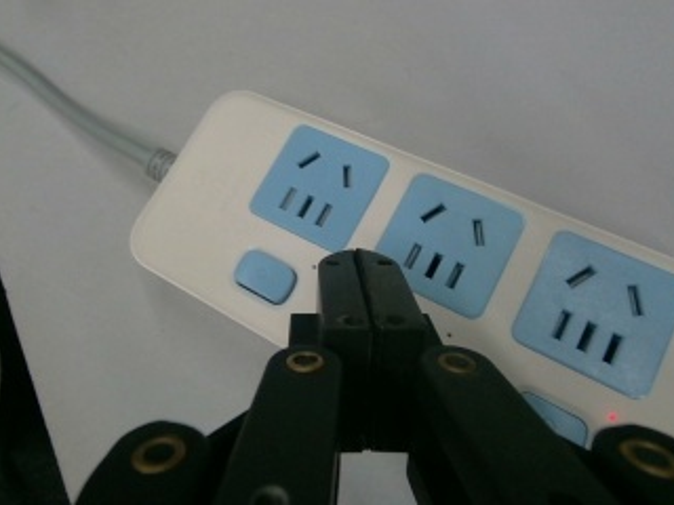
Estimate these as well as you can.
The estimated length of the switch button seen at <266, 276> is 1.9 cm.
In reality, the switch button seen at <266, 276> is 1.2 cm wide.
Looking through the camera, the switch button seen at <266, 276> is about 13.7 cm away.
